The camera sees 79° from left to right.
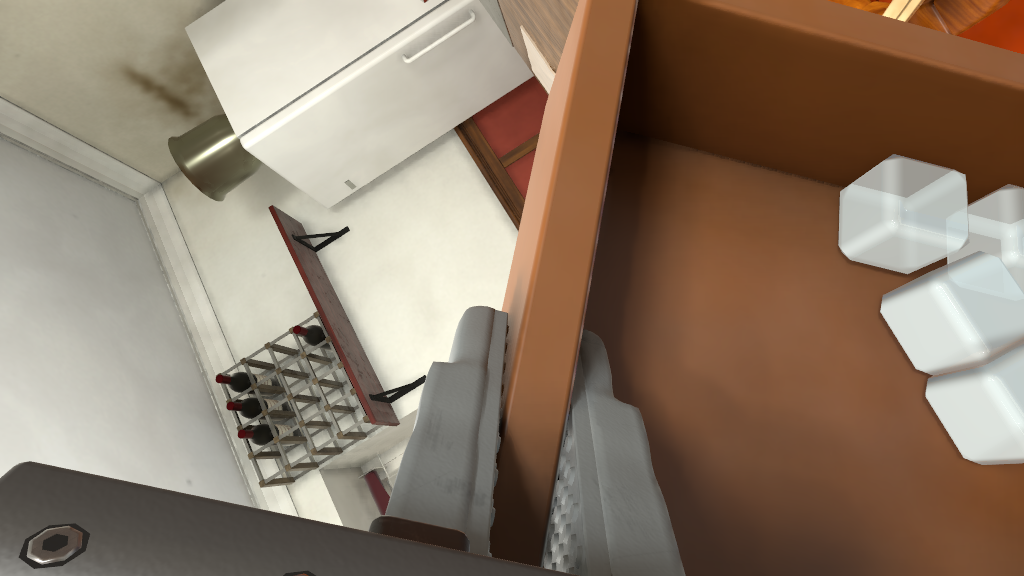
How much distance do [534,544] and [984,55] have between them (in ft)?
0.517

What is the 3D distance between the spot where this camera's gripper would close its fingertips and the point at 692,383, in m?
0.056

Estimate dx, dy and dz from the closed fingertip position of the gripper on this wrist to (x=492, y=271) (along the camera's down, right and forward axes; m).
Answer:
(-0.077, -0.076, 2.179)

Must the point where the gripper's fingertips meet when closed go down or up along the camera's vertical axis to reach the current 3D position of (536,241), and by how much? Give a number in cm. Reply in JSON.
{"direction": "up", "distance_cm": 2.5}

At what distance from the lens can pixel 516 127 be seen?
2445 millimetres

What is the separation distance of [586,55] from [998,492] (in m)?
0.172

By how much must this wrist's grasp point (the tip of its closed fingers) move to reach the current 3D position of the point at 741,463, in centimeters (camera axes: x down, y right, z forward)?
(3.3, 6.0, 2.1)

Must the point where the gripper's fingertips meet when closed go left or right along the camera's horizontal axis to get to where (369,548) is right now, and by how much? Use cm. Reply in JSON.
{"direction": "left", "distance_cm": 1.7}

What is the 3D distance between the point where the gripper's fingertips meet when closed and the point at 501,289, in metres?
2.155

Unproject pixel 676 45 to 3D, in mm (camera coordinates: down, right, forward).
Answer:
(-62, 42, 161)

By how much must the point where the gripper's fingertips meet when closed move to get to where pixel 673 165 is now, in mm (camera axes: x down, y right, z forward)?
(-55, 48, 48)

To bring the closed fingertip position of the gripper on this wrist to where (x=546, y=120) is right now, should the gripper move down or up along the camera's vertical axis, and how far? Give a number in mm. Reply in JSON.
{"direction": "up", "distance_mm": 66}

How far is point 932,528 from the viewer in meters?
0.175

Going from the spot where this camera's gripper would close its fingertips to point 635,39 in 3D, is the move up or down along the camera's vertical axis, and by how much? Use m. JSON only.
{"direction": "up", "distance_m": 0.080}

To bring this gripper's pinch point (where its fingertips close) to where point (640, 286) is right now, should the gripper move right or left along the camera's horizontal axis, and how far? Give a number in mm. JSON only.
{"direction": "right", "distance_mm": 35}

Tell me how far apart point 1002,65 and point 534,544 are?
6.26 inches

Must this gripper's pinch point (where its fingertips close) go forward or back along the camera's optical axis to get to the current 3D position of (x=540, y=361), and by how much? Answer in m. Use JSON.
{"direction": "back", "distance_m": 0.037}

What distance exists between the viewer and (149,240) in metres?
2.585

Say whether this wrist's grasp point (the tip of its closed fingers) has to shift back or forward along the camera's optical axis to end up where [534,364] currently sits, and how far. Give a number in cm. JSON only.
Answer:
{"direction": "back", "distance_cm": 3.7}

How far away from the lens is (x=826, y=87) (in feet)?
0.538
